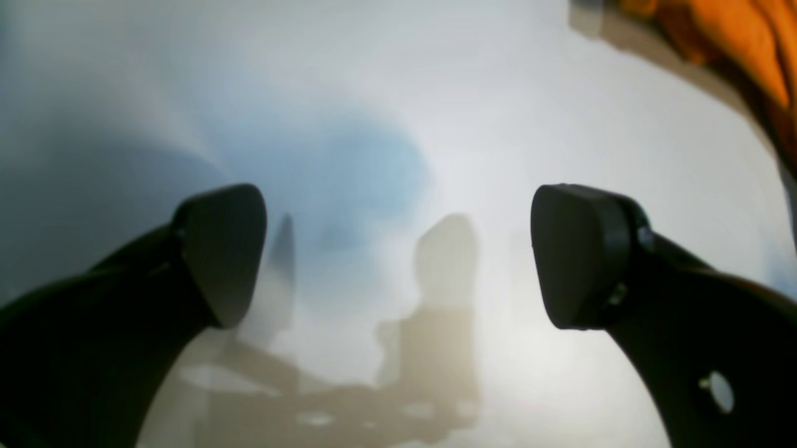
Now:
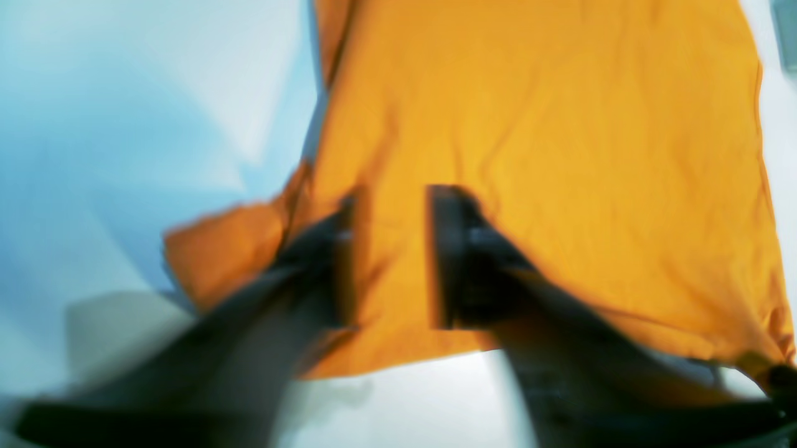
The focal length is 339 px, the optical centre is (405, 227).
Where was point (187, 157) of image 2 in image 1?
[507, 67]
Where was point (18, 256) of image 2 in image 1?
[343, 139]
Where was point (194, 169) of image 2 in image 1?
[511, 81]
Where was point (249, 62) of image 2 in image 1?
out of view
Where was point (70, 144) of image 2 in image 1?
[407, 34]
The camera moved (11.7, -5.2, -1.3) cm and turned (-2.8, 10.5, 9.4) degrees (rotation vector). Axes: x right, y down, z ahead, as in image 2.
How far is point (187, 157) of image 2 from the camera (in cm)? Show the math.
In image 1: (507, 67)
Lens distortion: small
With the camera's turn undone = (507, 67) rotated by (2.8, -10.5, -9.4) degrees = (416, 42)
Disparity in x = 416 - 187 = 229 px
Pixels from centre = 416 - 405 = 11 px
Depth = (focal length * move right - pixels from centre * move ahead) / disparity = (339 * 11.7 - 11 * (-1.3)) / 229 = (3966.3 - (-14.3)) / 229 = 3980.6 / 229 = 17.4 cm
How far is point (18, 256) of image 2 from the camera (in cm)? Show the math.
In image 1: (343, 139)
Lens distortion: too large to triangulate
Depth: about 15.1 cm
